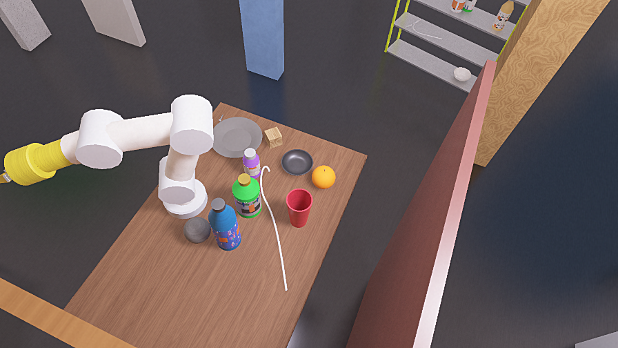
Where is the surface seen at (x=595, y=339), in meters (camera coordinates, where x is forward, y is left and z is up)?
(1.695, -1.235, -0.712)

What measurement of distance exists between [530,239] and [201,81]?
7.227 ft

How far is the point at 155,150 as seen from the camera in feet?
7.575

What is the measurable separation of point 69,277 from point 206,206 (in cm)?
126.4

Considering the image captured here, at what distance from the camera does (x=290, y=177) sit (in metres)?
1.130

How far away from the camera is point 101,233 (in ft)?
6.615

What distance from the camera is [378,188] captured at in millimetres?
2234

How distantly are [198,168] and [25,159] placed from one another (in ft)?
1.373

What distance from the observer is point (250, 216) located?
1043 millimetres

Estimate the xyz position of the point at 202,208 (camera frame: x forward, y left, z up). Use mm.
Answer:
(1049, 284, -91)

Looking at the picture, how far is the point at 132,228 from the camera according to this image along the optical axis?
3.356ft

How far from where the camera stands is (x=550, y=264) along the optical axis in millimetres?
2030

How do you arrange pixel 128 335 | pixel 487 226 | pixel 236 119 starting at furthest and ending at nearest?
pixel 487 226, pixel 236 119, pixel 128 335

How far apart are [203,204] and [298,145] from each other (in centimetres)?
33.5

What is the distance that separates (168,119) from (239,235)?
0.343 meters

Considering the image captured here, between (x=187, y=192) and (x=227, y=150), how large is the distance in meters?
0.245

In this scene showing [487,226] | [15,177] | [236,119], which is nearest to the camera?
[15,177]

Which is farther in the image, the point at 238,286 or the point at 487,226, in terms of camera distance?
the point at 487,226

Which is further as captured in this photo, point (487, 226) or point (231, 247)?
point (487, 226)

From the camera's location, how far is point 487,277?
1.978m

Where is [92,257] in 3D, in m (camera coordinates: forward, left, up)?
(1.943, 1.069, -0.414)

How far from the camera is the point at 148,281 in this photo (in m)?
0.950

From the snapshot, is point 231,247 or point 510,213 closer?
point 231,247
